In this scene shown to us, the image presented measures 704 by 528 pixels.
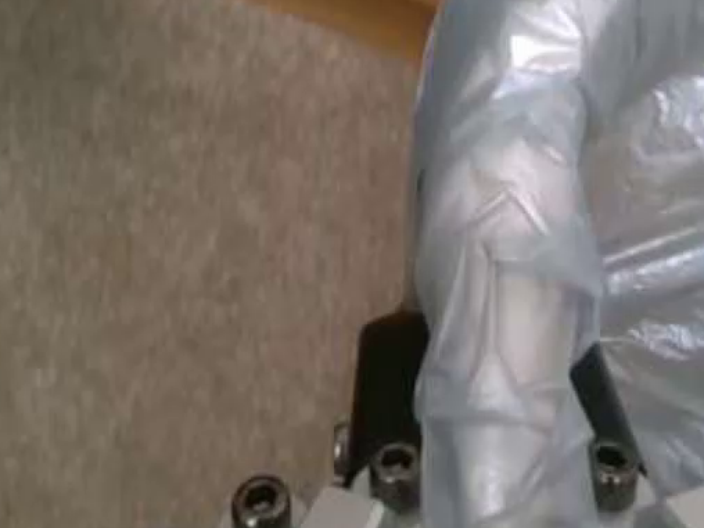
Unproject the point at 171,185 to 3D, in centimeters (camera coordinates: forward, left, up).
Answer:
(41.8, 10.8, 3.6)

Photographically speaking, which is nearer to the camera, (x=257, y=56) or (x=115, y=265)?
(x=115, y=265)

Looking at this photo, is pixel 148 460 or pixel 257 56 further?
pixel 257 56

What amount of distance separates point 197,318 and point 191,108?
10.7 cm

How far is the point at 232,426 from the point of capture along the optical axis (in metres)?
0.38

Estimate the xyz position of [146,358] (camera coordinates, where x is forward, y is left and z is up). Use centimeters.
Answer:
(38.1, 11.3, -3.9)

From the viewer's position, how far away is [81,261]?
390 mm

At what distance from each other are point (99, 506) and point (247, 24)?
25.3 cm

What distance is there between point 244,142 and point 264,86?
0.04 meters

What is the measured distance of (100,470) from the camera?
357 mm

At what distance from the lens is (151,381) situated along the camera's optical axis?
0.38 meters

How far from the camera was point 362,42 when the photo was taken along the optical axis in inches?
19.20

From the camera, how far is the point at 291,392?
1.296 ft

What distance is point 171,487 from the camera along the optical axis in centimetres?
36.2

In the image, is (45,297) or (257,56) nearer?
(45,297)

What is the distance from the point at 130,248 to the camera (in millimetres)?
399

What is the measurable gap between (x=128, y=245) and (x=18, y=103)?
93 mm

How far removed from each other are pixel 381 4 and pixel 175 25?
0.450 feet

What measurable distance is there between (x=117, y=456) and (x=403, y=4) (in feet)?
0.92

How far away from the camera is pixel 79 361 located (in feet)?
1.22

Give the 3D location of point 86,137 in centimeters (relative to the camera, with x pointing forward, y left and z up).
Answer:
(41.5, 15.7, 5.6)
